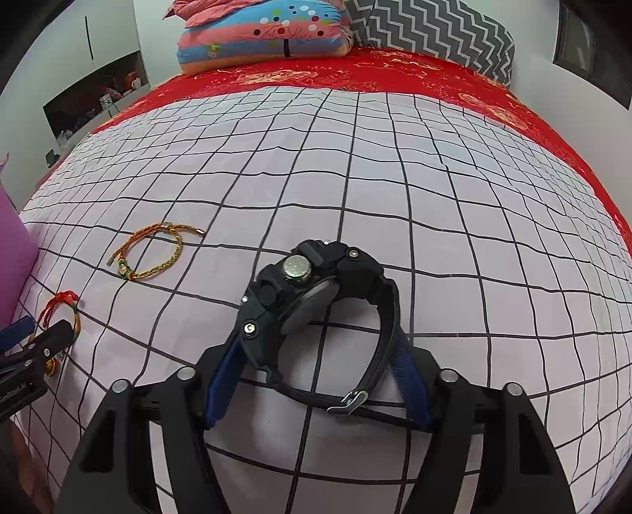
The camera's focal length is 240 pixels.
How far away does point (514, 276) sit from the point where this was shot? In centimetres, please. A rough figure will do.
13 centimetres
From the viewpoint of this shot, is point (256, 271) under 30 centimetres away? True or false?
True
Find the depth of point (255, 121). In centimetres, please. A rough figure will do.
25 centimetres
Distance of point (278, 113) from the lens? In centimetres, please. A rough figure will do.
26 centimetres
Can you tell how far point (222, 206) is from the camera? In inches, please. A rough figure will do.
7 inches
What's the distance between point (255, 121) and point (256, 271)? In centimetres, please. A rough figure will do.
22 centimetres
